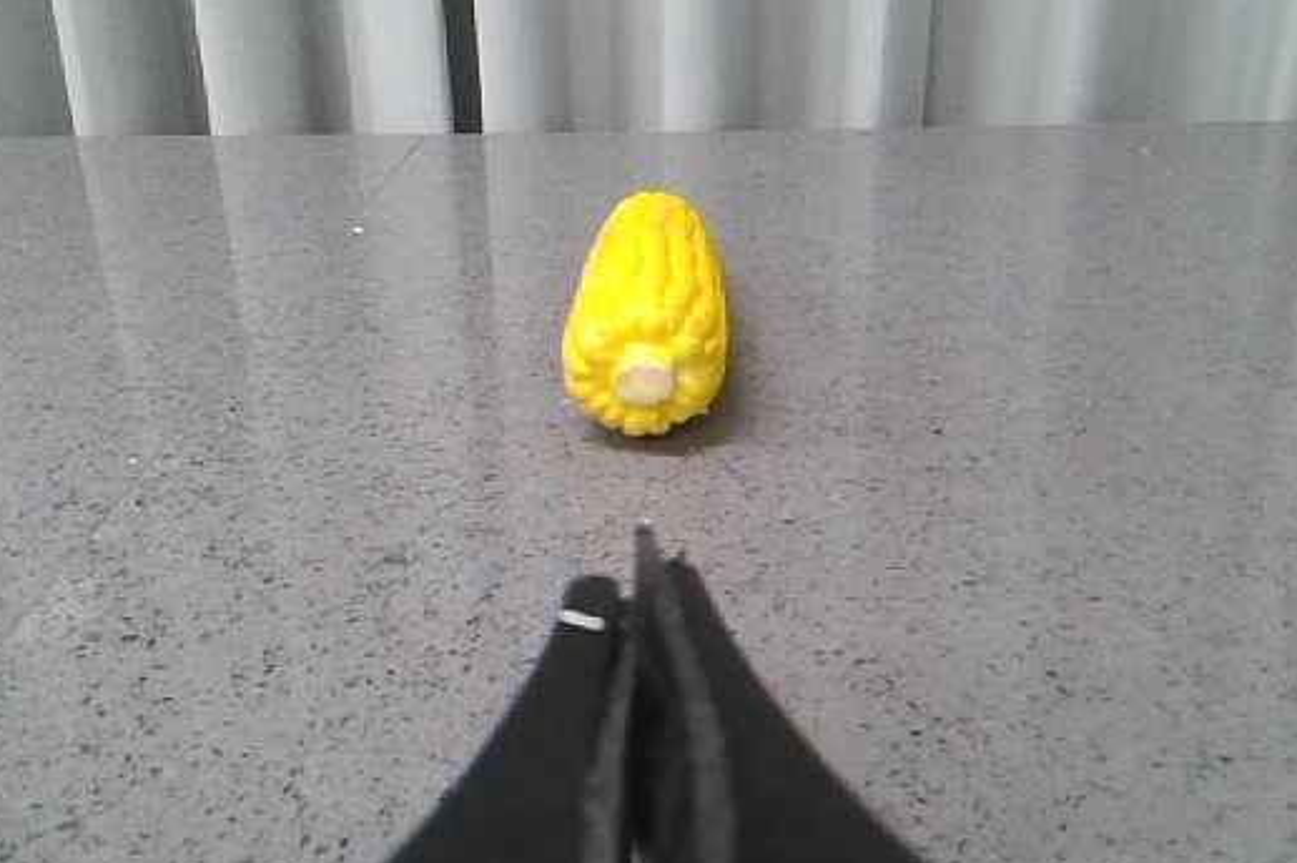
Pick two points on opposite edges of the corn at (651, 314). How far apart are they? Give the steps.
Real size: about 5.0 cm
Opposite edges: (568, 314), (731, 314)
Size in pixels = 731 - 568 = 163 px
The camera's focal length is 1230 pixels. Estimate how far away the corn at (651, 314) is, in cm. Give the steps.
Distance = focal length * real size / size in pixels = 1230 * 5.0 / 163 = 37.7 cm
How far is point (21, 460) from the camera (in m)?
0.370
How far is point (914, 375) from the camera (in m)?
0.416
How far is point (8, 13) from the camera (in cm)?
77.3
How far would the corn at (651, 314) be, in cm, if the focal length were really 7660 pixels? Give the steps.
Distance = focal length * real size / size in pixels = 7660 * 5.0 / 163 = 235.0 cm
